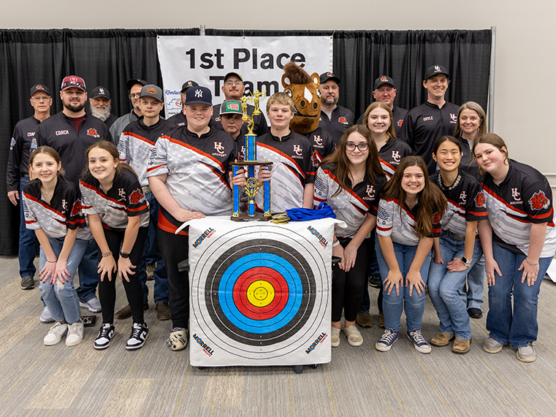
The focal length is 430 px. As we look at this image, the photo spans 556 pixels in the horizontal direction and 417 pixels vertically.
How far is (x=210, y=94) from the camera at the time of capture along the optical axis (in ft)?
7.26

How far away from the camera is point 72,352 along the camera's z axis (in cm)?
226

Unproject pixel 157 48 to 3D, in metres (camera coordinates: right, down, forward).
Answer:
(-1.07, -1.42, 3.81)

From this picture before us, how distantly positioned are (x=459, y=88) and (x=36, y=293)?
12.7ft

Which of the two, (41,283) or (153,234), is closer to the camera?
(41,283)

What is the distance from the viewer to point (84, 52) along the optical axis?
152 inches

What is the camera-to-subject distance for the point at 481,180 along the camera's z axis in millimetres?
2224

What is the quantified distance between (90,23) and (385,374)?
3.91 meters

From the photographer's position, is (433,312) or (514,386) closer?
(514,386)

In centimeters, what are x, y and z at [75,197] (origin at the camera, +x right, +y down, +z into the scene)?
(-110, -6, 232)

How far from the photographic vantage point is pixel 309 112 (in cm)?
256

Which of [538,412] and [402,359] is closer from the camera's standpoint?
[538,412]

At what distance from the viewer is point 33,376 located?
6.68 feet

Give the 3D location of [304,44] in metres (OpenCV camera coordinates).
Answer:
(0.23, -1.46, 3.80)

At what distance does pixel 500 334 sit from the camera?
2270mm

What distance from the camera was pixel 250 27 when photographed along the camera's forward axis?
401 centimetres

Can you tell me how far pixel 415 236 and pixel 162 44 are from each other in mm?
2838

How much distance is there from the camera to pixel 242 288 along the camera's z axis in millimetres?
2027

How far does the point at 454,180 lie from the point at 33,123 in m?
3.12

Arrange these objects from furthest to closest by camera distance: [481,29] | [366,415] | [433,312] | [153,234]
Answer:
[481,29]
[153,234]
[433,312]
[366,415]

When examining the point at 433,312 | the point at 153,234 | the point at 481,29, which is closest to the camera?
the point at 433,312

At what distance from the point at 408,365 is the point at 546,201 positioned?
3.37 ft

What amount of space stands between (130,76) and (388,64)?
7.69 feet
